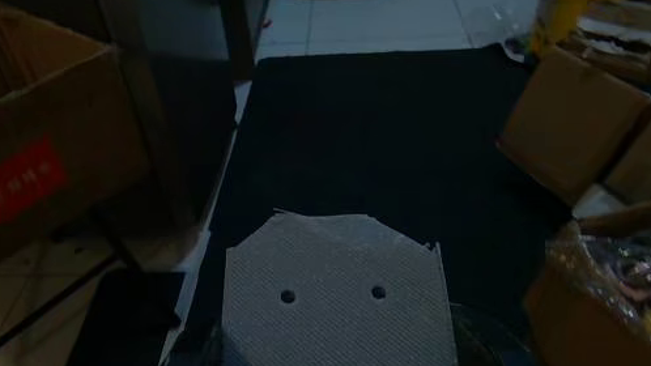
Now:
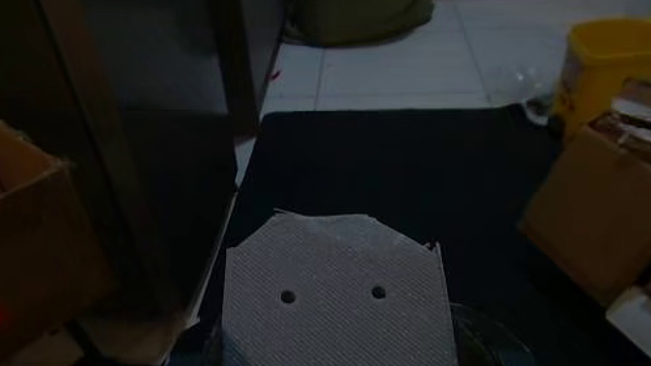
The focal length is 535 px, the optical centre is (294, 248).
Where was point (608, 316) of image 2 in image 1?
[573, 213]
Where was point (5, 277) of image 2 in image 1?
[68, 143]
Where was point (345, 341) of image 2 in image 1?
moved
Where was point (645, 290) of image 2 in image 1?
[603, 186]
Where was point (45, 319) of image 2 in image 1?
[96, 188]
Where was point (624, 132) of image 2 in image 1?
[586, 47]
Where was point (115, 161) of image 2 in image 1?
[137, 75]
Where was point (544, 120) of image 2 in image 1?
[521, 58]
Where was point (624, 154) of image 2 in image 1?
[586, 67]
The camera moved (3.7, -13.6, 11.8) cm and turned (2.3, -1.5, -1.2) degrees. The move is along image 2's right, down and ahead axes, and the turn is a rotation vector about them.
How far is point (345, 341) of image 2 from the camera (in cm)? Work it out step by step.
In image 1: it moved, so can't triangulate
Depth by eye ≈ 9.8 cm
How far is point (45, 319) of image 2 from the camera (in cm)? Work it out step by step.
In image 1: (96, 188)
Lens distortion: small
Without the rotation = (96, 188) rotated by (-2.3, 1.5, 1.2) degrees = (114, 206)
Shift in y = 206 - 319 = -113 px
Pixels from centre = 206 - 248 = -42 px
Depth = (focal length * move down - pixels from centre * move ahead) / shift = (535 * (-13.6) - (-42) * 11.8) / (-113) = (-7276 - (-495.6)) / (-113) = -6780.4 / (-113) = 60.0 cm
